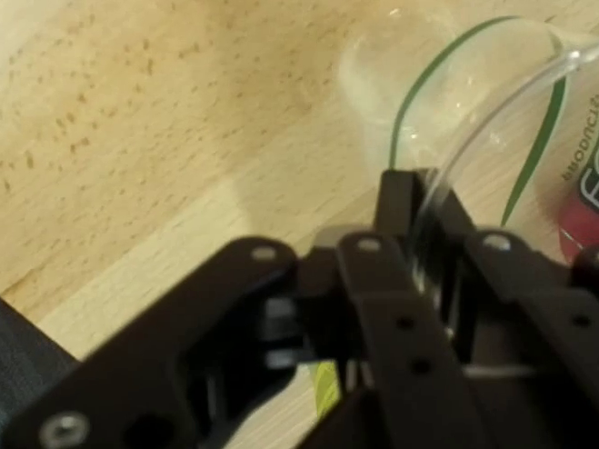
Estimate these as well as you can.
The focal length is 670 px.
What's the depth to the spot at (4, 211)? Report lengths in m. Roughly 0.272 m.
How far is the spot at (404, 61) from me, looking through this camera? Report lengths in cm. Maybe 25.0 cm.
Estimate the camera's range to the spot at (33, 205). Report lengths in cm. Roughly 27.2 cm from the viewpoint.
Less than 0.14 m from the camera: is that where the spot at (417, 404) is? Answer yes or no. yes
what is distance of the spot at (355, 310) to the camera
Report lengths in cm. It's about 10.1 cm away.
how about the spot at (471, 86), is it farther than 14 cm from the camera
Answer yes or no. yes
